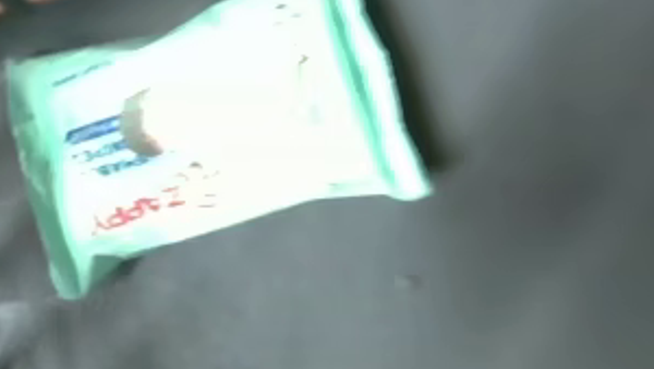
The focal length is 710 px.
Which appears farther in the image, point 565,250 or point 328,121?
point 565,250

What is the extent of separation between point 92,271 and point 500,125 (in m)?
0.143

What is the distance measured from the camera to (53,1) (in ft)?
0.750

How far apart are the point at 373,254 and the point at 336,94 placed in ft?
0.194

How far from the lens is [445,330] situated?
241 millimetres

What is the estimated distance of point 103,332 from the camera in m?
0.247

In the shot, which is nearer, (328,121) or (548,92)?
(328,121)

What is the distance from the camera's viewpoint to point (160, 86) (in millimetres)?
215

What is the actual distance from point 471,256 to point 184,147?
0.333 feet

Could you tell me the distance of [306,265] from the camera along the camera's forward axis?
244 mm

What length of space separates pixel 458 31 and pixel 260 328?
0.391 feet

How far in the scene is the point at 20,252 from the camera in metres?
0.248

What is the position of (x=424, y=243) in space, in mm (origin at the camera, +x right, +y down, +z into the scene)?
(32, 20, 242)

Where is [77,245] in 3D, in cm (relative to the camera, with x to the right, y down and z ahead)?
(-8.2, 2.0, 22.4)

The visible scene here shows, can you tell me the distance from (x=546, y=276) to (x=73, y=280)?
0.157m

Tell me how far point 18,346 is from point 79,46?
11.1cm

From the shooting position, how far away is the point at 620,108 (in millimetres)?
238

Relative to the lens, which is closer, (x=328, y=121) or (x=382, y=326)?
(x=328, y=121)

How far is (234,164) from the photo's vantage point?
217 millimetres

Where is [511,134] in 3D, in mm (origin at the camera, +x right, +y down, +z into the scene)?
(59, -16, 240)

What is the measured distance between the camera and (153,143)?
0.216 meters
